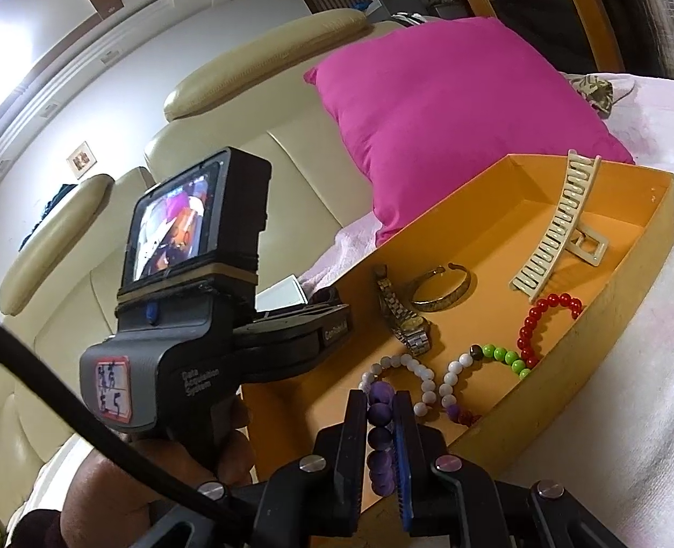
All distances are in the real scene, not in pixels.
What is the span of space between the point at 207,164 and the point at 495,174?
29.4 cm

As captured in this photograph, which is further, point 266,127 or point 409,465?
point 266,127

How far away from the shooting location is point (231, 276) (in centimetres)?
11.7

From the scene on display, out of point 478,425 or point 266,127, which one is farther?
point 266,127

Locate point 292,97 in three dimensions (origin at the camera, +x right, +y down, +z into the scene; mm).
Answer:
(-96, -353, 589)

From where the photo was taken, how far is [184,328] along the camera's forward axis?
0.353 feet

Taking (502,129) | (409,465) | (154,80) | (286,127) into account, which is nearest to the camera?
(409,465)

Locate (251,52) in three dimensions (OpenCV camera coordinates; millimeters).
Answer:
(-190, -465, 564)

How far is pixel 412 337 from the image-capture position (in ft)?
0.797

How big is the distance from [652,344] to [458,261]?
20.3 centimetres

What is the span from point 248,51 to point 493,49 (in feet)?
1.556

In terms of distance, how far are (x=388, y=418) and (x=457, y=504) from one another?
0.176 ft

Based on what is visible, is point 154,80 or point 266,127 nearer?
point 266,127

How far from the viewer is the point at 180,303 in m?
0.114

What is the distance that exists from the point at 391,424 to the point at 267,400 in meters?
0.181

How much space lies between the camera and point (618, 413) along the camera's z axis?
119mm

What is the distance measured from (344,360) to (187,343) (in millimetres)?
209

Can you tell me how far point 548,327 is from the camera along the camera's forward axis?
191 millimetres

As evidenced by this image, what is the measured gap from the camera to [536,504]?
50 mm

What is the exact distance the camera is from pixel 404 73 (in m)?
0.378

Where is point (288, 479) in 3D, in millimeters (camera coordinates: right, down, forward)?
(-13, 48, 67)

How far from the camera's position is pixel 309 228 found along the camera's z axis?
0.488m

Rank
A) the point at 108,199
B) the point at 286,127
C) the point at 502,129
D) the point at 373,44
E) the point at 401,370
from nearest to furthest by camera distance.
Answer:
the point at 401,370 < the point at 502,129 < the point at 373,44 < the point at 286,127 < the point at 108,199
